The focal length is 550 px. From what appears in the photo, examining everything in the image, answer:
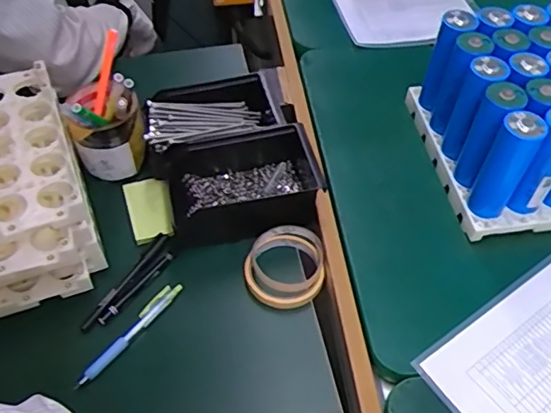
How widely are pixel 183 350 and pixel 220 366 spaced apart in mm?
78

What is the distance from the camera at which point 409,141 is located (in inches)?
27.76

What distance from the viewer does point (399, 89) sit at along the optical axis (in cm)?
75.4

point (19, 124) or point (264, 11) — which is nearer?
point (19, 124)

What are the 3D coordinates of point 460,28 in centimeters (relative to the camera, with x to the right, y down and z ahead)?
(20.7, -19.9, 61.3)

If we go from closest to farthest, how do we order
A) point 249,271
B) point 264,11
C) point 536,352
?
point 536,352, point 249,271, point 264,11

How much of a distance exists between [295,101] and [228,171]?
14.7 cm

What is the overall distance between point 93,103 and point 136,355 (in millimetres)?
327

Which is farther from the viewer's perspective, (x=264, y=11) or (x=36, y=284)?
(x=264, y=11)

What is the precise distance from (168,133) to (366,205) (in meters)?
0.264

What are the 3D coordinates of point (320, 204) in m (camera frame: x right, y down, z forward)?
(0.051, -0.002, 0.618)

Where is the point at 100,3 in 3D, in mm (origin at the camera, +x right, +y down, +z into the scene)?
(-296, -343, 926)

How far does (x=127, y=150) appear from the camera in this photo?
0.668 m

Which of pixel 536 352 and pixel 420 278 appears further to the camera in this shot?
pixel 420 278

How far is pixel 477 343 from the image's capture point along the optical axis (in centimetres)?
53.6

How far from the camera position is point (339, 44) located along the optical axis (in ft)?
2.715

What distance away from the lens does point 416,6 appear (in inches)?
36.91

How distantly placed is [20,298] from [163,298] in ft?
0.473

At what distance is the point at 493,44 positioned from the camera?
0.592 metres

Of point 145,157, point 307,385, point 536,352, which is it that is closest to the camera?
point 536,352

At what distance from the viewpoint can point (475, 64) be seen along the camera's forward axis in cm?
56.5

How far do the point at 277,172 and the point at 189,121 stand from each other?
133 mm

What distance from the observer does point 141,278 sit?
62.2 centimetres
